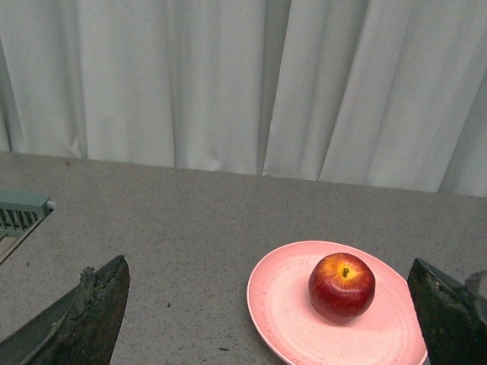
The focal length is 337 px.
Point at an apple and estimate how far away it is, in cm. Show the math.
Location: (342, 287)
Endpoints: (317, 311), (364, 263)
Size in the image = sqrt((364 - 317)^2 + (311 - 263)^2) = 67 px
Physical size ≈ 8.2 cm
Depth = focal length * physical size / size in the image = 337 * 8.2 / 67 = 41.2 cm
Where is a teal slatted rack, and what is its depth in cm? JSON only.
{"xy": [0, 219], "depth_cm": 65.0}
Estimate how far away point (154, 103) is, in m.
0.691
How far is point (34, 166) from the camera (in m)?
0.734
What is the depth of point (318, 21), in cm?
57.3
